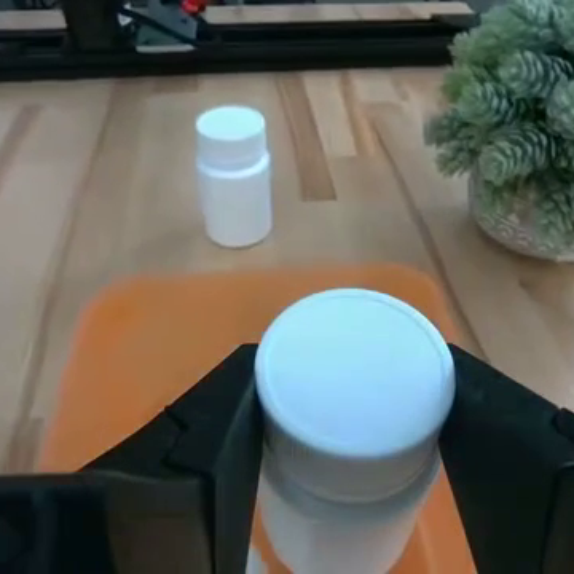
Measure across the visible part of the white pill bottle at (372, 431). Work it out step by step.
True span ≈ 3.0 cm
Edges: (265, 431), (439, 431)
Apparent span = 439 - 265 = 174 px
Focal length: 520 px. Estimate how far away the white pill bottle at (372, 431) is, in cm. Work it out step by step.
Distance from the camera = focal length × true span / apparent span = 520 × 3.0 / 174 = 9.0 cm
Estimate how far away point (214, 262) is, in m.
0.298
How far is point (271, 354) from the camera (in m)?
0.098
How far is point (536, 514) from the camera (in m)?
0.067
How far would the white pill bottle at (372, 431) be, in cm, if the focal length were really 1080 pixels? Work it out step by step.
Distance from the camera = focal length × true span / apparent span = 1080 × 3.0 / 174 = 18.6 cm
